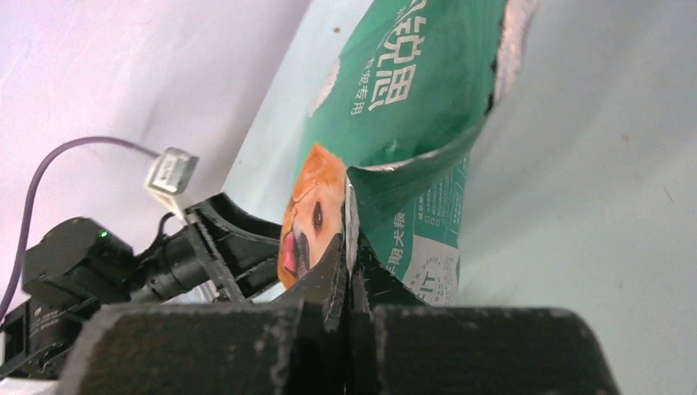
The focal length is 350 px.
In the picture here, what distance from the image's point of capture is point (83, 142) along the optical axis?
567 millimetres

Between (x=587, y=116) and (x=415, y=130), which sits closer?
(x=415, y=130)

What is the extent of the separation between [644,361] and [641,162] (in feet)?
0.531

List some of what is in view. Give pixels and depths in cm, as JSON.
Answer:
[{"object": "bag", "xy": [411, 83], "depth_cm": 15.3}]

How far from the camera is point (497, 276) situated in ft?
1.170

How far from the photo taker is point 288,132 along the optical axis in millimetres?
604

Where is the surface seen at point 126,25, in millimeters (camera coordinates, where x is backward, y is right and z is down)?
(-520, -334, -258)

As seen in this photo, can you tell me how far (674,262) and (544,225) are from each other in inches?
3.76

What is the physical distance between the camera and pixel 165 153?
1.144 feet

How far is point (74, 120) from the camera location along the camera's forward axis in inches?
21.43

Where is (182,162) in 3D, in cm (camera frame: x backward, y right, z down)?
(-35.1, -16.8, -3.6)

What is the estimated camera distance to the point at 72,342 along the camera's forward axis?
32.0cm

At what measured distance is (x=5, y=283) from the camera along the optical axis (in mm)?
611

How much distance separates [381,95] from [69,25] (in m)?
0.548

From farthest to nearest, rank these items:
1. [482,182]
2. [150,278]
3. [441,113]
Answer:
[482,182], [150,278], [441,113]

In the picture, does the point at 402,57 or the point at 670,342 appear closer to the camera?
the point at 402,57

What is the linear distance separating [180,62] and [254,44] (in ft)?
0.443

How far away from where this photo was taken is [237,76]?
662 millimetres
